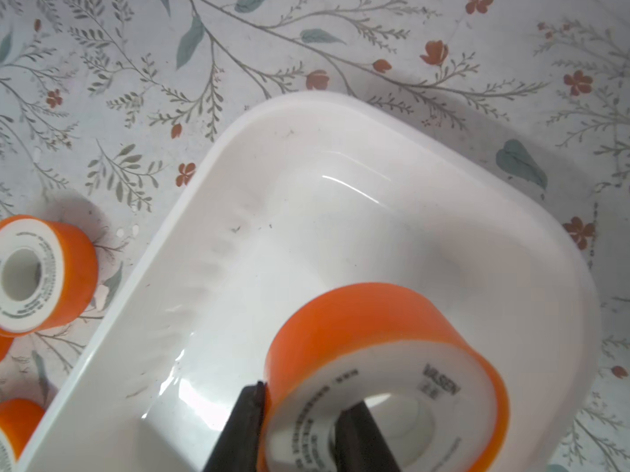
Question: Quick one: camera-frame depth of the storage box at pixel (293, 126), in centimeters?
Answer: 14.1 cm.

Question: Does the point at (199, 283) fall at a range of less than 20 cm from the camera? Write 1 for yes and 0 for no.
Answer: 1

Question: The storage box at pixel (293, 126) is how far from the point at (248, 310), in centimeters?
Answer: 10.6 cm.

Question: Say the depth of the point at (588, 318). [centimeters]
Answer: 11.0 cm.

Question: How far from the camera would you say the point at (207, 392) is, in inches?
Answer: 7.2 in.

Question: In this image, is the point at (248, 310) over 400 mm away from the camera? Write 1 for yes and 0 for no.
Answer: 0

